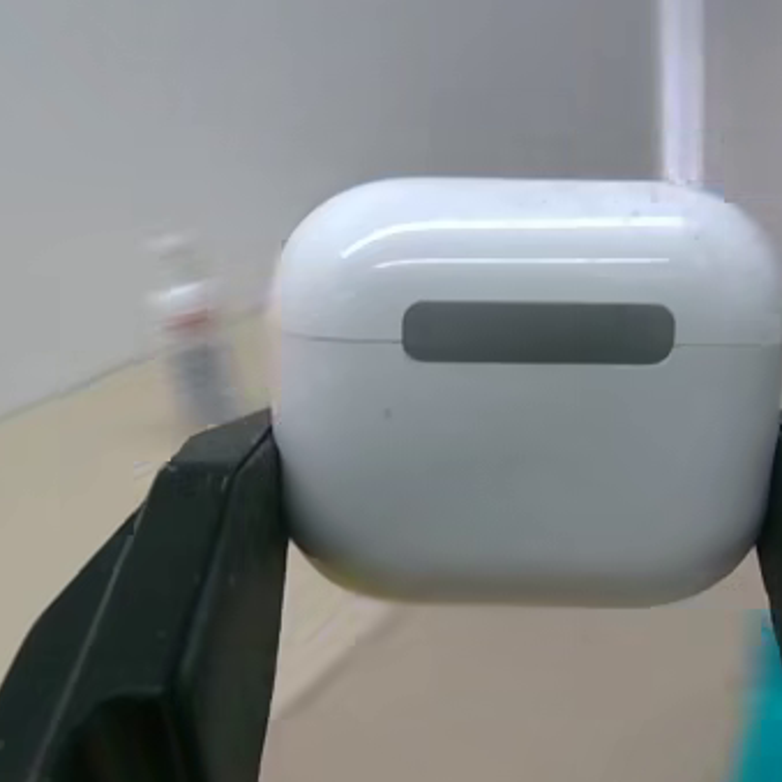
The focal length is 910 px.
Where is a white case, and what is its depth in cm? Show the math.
Pixel: (504, 432)
Edges: (278, 387), (779, 395)
Size in pixels = sqrt((779 - 278)**2 + (395 - 387)**2) = 501 px
Actual size ~ 4.7 cm
Depth = focal length * actual size / size in pixels = 910 * 4.7 / 501 = 8.5 cm
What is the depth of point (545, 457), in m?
0.084
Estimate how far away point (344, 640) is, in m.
0.385
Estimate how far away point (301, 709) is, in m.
0.346
